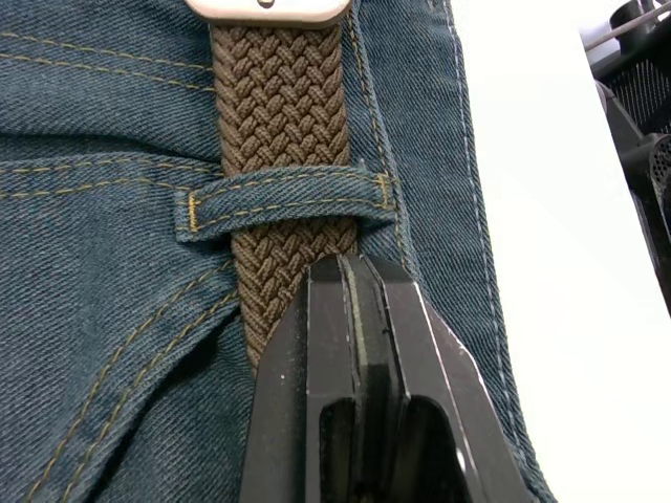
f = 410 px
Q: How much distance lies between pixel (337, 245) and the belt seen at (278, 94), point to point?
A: That's roughly 3.7 cm.
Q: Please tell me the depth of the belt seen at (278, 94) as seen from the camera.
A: The belt seen at (278, 94) sits about 9.4 cm away.
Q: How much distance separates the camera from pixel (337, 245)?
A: It's 9.3 cm away.
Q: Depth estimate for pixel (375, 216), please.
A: The depth is 9.7 cm.
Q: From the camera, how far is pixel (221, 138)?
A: 9.6 cm or so.
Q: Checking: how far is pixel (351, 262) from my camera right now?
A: 8.6 cm, roughly.
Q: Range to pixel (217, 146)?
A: The depth is 10.2 cm.
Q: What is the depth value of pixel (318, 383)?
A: Depth: 5.7 cm.
